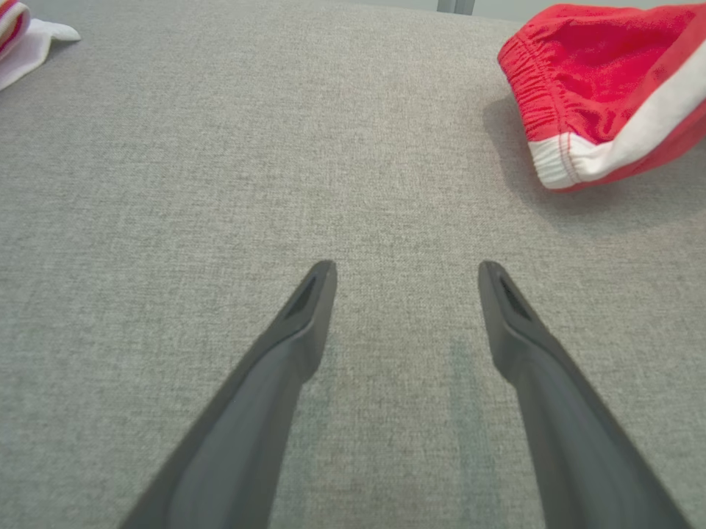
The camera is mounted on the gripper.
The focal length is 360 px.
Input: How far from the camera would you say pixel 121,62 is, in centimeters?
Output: 23.1 centimeters.
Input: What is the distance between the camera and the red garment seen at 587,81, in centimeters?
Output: 15.3 centimeters.
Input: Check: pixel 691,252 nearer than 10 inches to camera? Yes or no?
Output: Yes.
